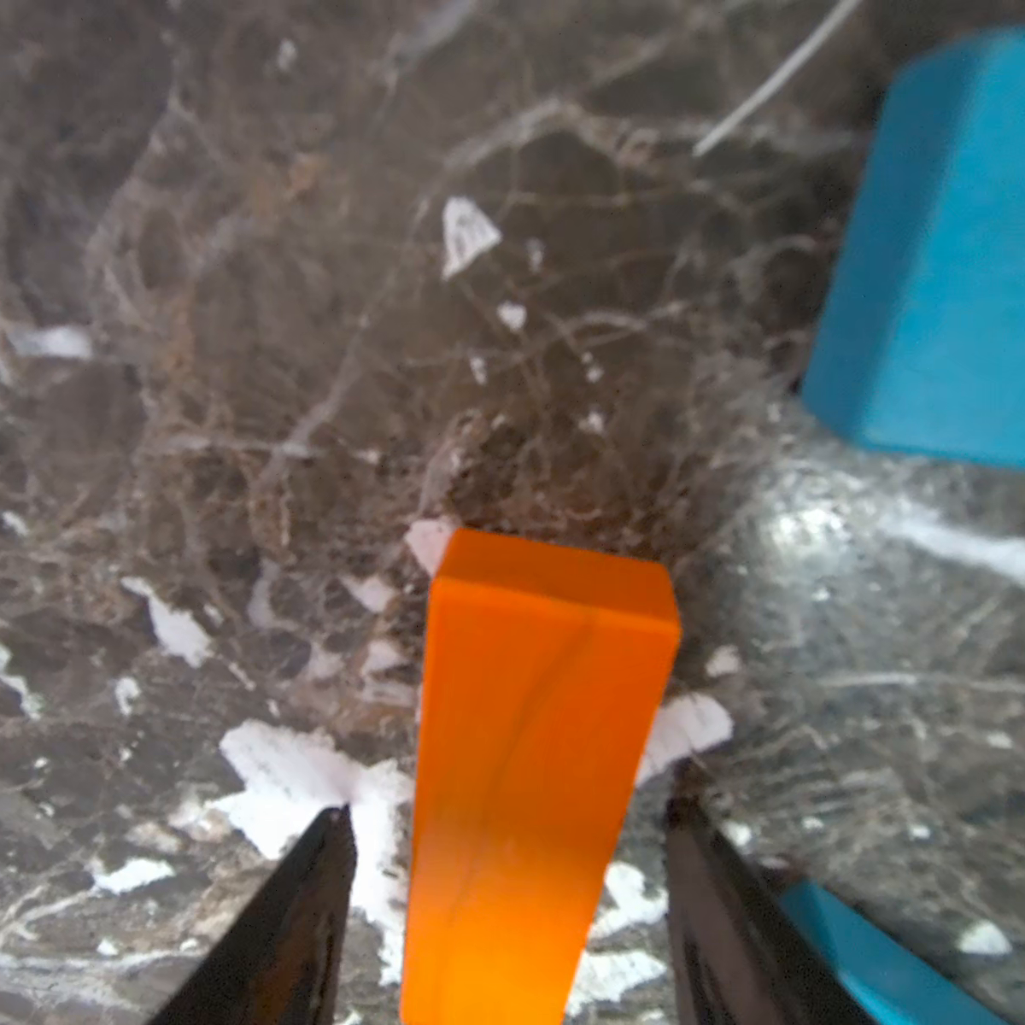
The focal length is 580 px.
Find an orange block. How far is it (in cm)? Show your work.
Position in the image: (547, 777)
Edge pixels: (417, 775), (630, 792)
Size in the image = sqrt((630 - 417)^2 + (792 - 775)^2) = 214 px
True size: about 2.9 cm
Distance = focal length * true size / size in the image = 580 * 2.9 / 214 = 7.9 cm
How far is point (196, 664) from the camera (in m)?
0.093
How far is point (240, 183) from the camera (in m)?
0.062
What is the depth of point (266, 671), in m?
0.092
